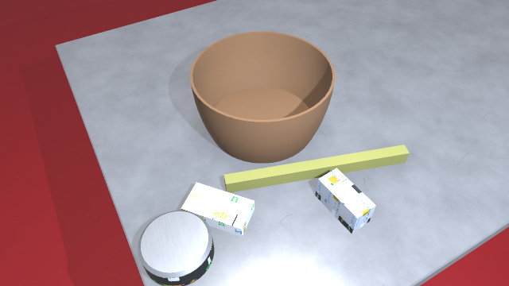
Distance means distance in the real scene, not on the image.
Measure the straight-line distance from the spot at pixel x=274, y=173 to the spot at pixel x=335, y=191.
8.6 centimetres

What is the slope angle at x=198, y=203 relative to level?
0 degrees

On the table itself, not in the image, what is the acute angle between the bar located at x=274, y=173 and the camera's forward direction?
79 degrees

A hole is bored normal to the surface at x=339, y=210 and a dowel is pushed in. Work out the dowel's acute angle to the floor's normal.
90 degrees

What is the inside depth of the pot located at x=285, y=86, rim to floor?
9.7 centimetres

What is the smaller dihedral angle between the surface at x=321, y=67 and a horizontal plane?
86 degrees

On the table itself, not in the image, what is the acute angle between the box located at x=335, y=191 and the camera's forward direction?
34 degrees

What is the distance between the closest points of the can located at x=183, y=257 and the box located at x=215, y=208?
0.5 centimetres

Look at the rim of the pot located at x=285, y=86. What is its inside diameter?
19.4 centimetres

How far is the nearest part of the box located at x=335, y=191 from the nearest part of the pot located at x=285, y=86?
5.9 centimetres

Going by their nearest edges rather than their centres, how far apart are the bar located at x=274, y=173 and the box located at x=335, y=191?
1.6 centimetres

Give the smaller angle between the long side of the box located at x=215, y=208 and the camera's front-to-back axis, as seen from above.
68 degrees

